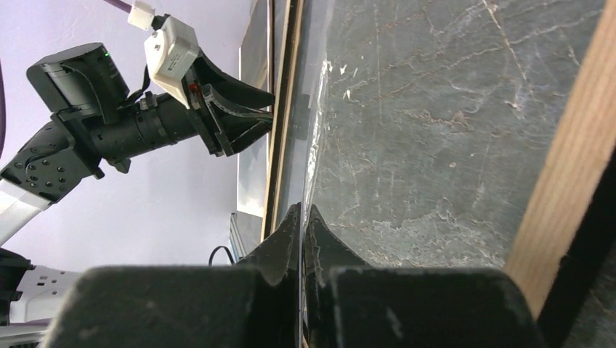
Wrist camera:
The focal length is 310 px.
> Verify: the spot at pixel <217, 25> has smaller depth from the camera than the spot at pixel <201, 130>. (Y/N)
N
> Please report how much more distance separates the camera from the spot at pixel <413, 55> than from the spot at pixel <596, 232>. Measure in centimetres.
8.8 cm
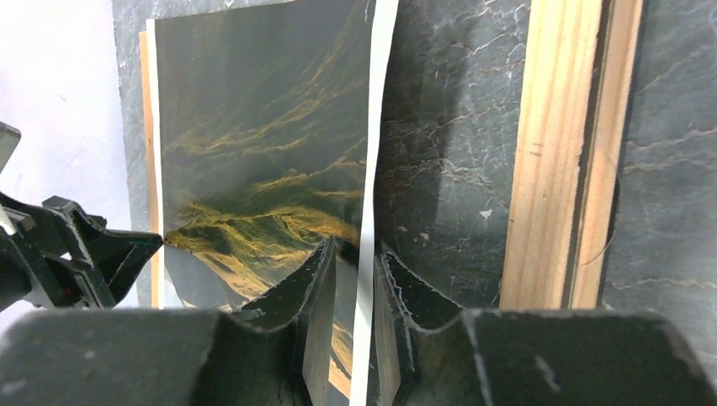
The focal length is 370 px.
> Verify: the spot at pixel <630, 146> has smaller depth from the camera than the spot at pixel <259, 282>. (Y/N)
Y
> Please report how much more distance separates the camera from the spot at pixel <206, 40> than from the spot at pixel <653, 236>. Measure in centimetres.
15.2 cm
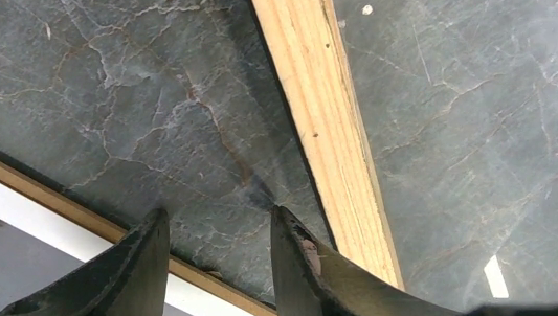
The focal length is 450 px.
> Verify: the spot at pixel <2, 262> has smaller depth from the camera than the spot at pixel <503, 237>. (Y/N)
Y
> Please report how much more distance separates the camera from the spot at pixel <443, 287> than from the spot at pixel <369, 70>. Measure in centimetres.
5.1 cm
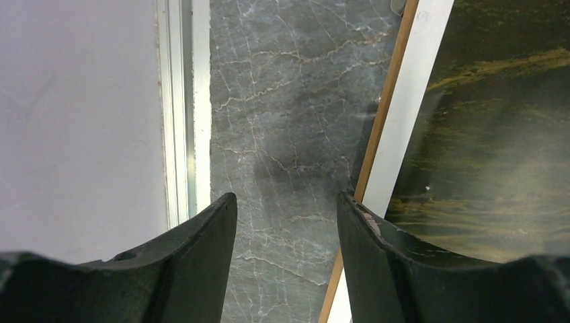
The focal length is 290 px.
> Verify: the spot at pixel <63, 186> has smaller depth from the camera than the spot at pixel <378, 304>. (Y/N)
N
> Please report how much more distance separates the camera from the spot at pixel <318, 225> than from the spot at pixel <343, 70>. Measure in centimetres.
2.8 cm
